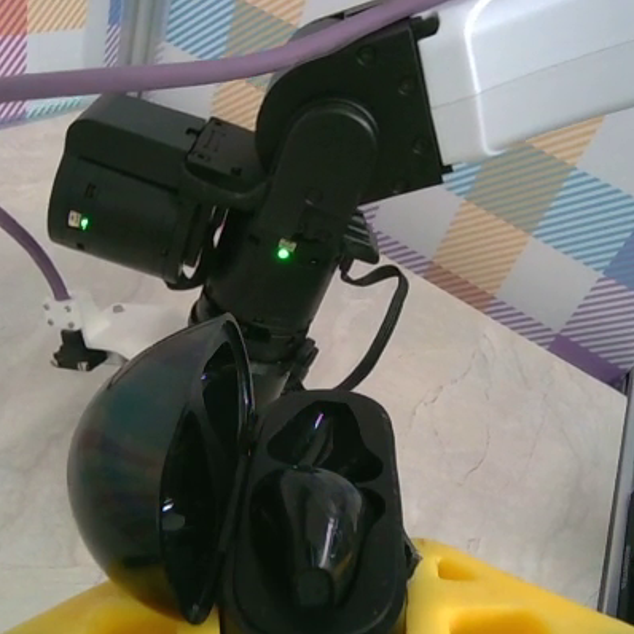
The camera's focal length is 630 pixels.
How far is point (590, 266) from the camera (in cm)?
69.8
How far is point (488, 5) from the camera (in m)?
0.212
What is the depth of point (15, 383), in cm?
42.6
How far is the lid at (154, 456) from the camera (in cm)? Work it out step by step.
True size ≈ 2.0 cm
Endpoints: (74, 439), (235, 474)
Size in pixels = √((235 - 74)² + (474 - 439)²) = 165 px
Depth = focal length × true size / size in pixels = 630 × 2.0 / 165 = 7.6 cm
